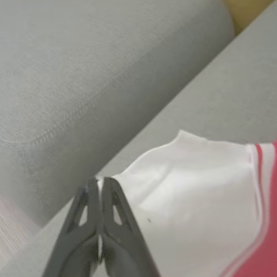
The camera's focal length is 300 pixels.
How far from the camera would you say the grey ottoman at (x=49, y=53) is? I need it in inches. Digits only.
21.4

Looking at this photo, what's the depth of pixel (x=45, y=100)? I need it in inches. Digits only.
18.4

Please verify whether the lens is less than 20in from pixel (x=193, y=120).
Yes

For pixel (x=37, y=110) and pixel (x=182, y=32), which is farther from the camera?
pixel (x=182, y=32)

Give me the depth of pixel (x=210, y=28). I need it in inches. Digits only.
24.3

